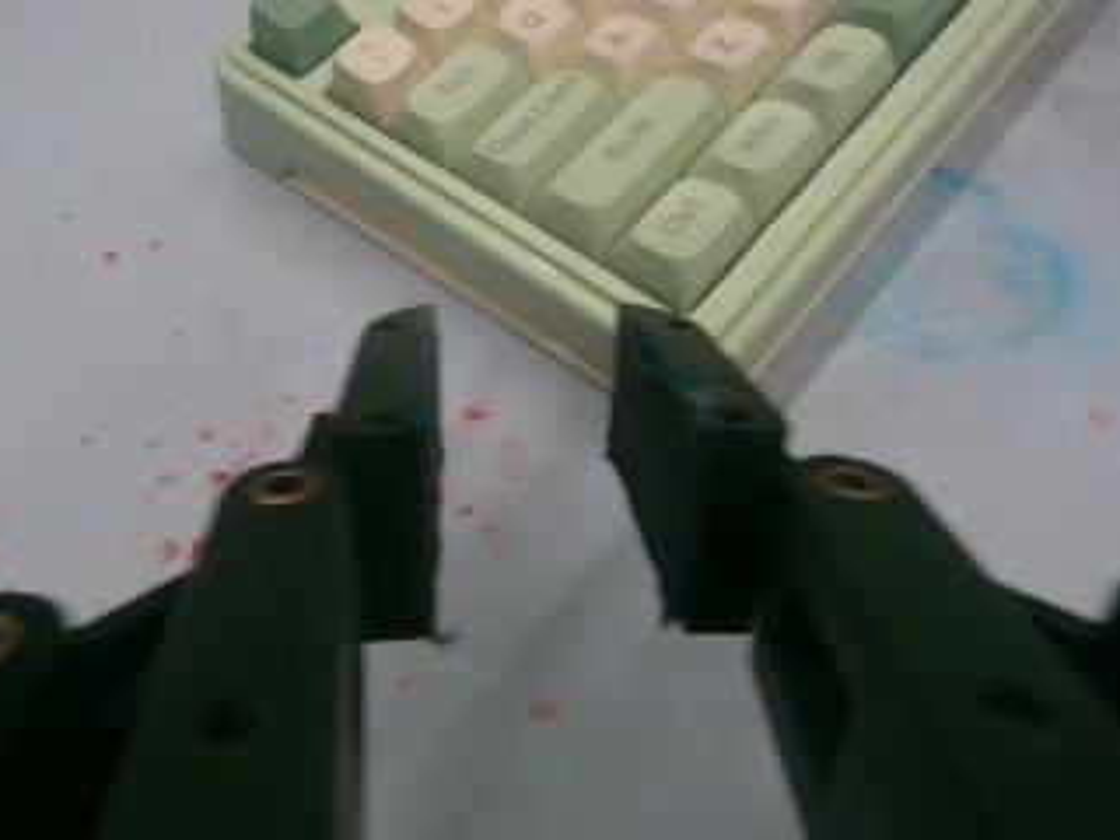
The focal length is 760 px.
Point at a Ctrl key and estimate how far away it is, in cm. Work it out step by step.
Pixel: (691, 236)
Edge pixels: (644, 288), (730, 191)
Span in the image = sqrt((730 - 644)^2 + (288 - 191)^2) = 130 px
Actual span: about 2.2 cm
Depth = focal length * actual span / span in the image = 760 * 2.2 / 130 = 12.9 cm
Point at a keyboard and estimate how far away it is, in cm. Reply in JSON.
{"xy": [596, 152], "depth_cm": 14.1}
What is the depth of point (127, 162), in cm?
21.0
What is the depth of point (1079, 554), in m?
0.12
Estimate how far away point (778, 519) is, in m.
0.08
